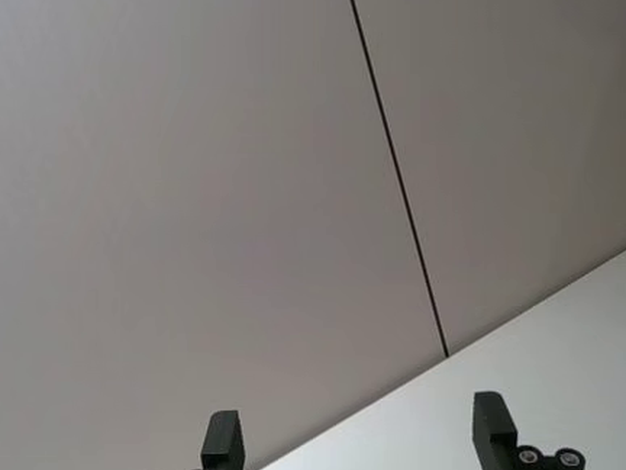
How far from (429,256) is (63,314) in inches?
13.23

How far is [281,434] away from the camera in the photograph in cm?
53.4

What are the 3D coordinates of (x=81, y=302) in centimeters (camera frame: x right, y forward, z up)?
(-17.6, 44.4, -5.1)

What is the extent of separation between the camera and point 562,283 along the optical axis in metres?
0.666

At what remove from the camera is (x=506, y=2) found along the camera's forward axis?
0.561 meters

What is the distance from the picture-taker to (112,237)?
44.5 cm

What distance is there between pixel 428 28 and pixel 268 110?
7.01 inches

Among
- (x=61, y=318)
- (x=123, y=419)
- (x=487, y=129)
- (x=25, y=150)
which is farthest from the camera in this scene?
(x=487, y=129)

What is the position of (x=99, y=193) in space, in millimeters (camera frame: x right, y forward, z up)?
(-161, 436, 31)

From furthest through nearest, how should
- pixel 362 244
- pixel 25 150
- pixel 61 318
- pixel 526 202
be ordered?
pixel 526 202
pixel 362 244
pixel 61 318
pixel 25 150

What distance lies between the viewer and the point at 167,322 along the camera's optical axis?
47.3cm

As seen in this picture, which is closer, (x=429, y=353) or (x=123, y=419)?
(x=123, y=419)

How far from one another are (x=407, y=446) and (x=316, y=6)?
0.386 m

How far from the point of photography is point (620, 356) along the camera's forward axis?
0.520m

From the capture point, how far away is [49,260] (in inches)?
16.91

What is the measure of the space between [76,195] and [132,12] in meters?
0.141

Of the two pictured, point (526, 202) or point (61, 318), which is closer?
point (61, 318)

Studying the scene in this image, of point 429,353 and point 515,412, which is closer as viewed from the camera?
point 515,412

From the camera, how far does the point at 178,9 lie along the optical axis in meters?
0.437

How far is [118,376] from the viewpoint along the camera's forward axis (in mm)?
464

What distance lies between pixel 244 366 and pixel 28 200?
220mm

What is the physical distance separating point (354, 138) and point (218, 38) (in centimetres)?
14.6

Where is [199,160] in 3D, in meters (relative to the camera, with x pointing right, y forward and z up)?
(-0.091, 0.463, 0.060)
